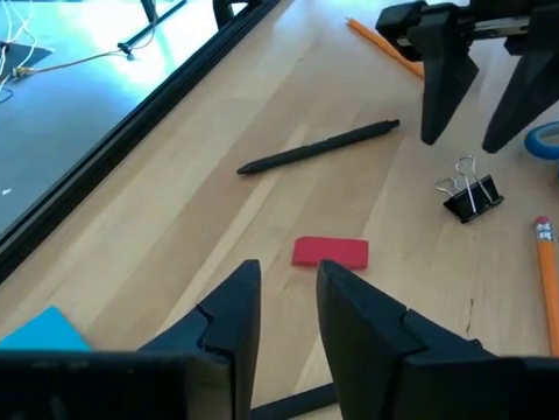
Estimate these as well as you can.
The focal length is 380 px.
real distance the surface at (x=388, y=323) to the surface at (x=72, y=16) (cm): 403.6
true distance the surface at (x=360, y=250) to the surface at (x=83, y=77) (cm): 276.2
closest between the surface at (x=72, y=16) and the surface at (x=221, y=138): surface at (x=221, y=138)
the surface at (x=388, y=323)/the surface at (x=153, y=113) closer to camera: surface at (x=388, y=323)
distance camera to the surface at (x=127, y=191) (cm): 32.7
